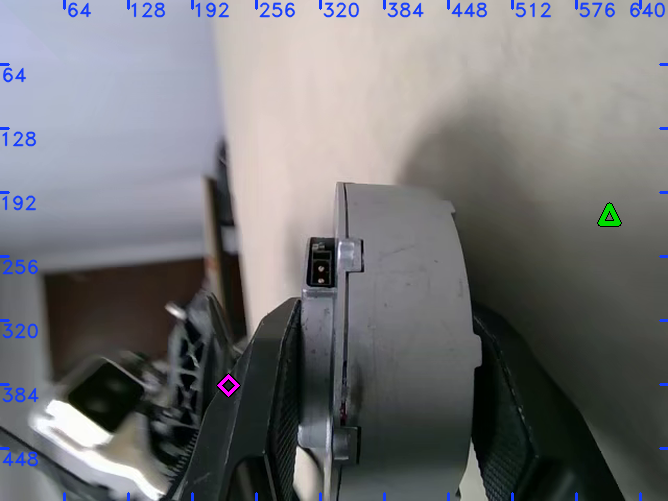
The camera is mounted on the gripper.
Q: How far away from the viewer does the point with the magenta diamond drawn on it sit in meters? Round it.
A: 0.07 m
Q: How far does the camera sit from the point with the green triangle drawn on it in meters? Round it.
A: 0.07 m
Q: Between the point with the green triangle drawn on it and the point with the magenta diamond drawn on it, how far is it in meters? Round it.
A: 0.07 m
